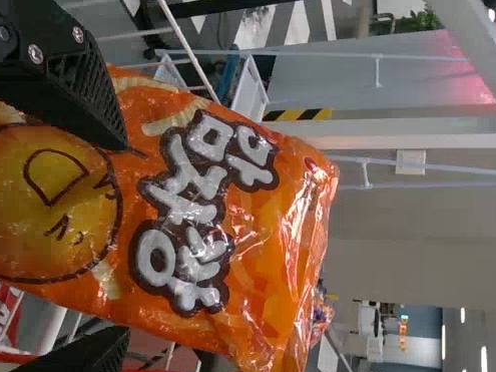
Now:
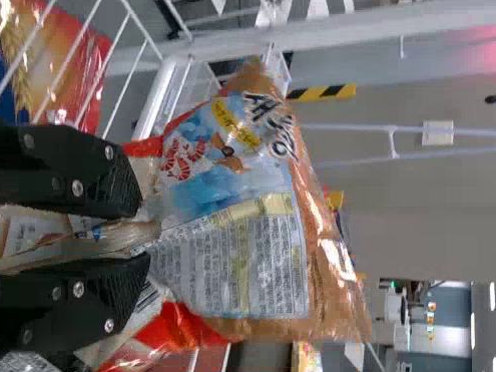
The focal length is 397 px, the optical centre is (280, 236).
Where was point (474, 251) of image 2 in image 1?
[444, 278]
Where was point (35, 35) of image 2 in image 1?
out of view
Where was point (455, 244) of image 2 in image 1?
[425, 271]
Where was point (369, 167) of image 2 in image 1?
[343, 195]
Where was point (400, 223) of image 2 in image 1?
[372, 250]
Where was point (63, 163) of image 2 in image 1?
moved
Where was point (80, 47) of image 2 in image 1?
hidden
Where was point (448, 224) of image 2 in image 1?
[419, 253]
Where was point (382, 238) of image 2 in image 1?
[354, 263]
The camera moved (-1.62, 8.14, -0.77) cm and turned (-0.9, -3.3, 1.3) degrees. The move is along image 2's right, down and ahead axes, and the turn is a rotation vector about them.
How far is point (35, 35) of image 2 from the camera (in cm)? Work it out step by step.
Same point in image 1: out of view, so can't triangulate
Estimated depth ≈ 25.8 cm
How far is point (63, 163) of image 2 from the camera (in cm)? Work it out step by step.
Same point in image 1: it moved, so can't triangulate
Estimated depth ≈ 12.2 cm
